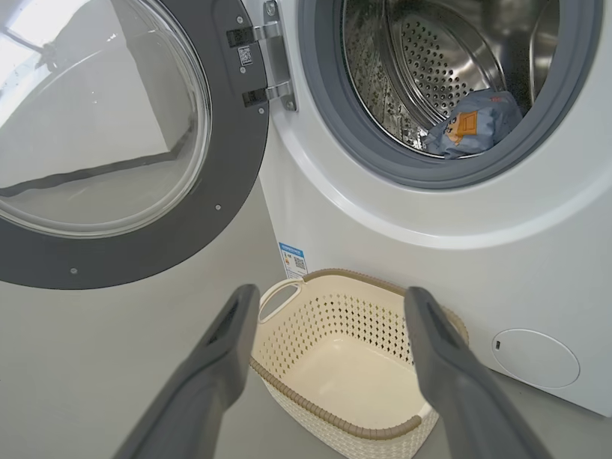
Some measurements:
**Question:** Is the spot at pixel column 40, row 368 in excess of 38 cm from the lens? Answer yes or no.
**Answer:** Yes

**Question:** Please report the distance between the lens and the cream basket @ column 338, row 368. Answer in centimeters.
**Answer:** Approximately 58.6 cm.

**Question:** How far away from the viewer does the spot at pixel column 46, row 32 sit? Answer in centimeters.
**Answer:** Roughly 35.1 cm from the viewpoint.

